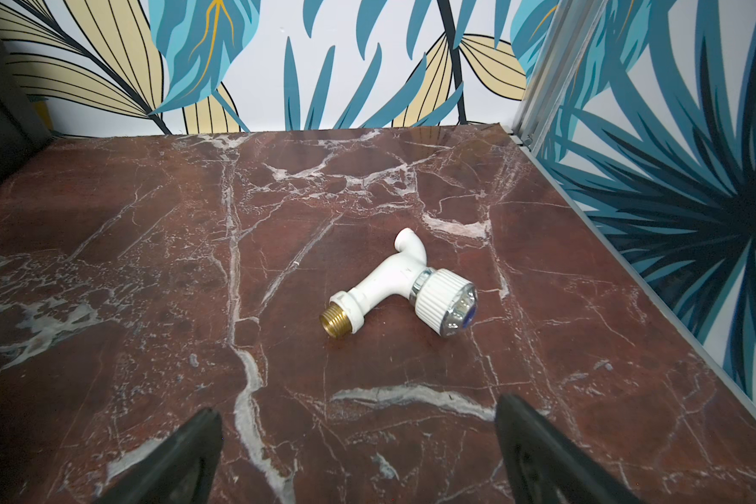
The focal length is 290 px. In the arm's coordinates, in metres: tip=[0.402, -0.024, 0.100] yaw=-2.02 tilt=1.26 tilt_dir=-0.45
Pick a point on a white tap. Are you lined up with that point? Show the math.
White tap: pixel (399, 286)
Where the gripper would land if it went straight down: (357, 468)
Error right in the picture ≈ 0.029 m
Error up in the picture ≈ 0.096 m
Picture right, in the arm's axes = (cos(yaw), sin(yaw)) = (cos(-2.02), sin(-2.02)) = (-0.434, -0.901)
Picture up, in the arm's axes = (-sin(yaw), cos(yaw)) = (0.901, -0.434)
Move = error right · picture right + error up · picture up = 0.029 · (-0.434, -0.901) + 0.096 · (0.901, -0.434) = (0.074, -0.068) m
New position = tip + move = (0.402, -0.024) + (0.074, -0.068) = (0.476, -0.092) m
Distance to move = √(0.074² + (-0.068)²) = 0.100 m
Lined up (within 0.02 m)? 0.100 ≥ 0.02, so no
